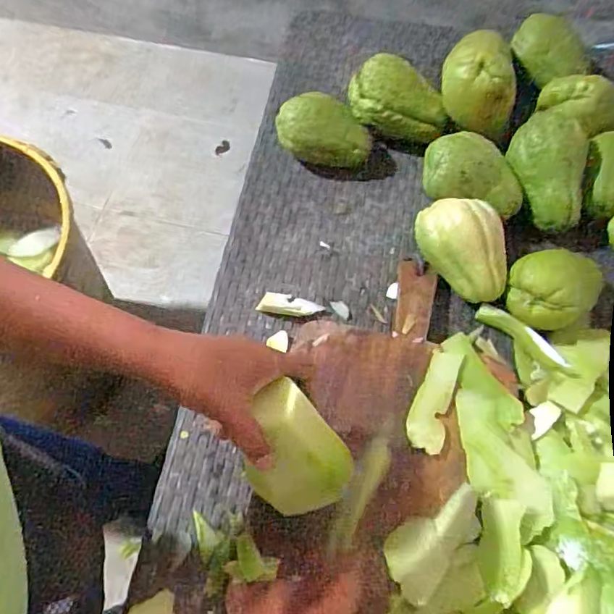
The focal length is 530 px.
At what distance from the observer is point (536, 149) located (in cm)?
59.9

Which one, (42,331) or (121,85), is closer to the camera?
(42,331)

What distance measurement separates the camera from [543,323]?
548mm

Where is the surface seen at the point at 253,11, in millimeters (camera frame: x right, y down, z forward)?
(-162, -900, 1606)

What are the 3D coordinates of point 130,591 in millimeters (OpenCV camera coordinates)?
(-153, 247, 456)

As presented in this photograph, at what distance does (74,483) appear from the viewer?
472 millimetres

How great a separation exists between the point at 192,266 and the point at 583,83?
0.995m

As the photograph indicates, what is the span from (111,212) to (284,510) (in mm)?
1225

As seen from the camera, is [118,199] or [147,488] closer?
[147,488]

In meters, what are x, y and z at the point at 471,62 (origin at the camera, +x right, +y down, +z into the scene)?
(0.189, -0.281, 0.605)

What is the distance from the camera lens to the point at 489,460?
48.5 cm

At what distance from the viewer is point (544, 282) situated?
531mm

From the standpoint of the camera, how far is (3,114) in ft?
5.157

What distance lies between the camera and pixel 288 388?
0.396 metres

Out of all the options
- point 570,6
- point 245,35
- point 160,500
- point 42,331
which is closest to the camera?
point 42,331

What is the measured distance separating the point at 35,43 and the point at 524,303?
5.930 ft

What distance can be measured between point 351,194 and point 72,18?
1601 millimetres

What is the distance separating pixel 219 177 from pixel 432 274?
1.100m

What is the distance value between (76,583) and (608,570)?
0.435m

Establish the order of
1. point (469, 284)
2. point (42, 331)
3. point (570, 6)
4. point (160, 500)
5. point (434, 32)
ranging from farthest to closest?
point (570, 6), point (434, 32), point (469, 284), point (160, 500), point (42, 331)

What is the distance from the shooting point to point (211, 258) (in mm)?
1393

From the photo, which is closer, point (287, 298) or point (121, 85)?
point (287, 298)

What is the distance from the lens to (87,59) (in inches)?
68.05
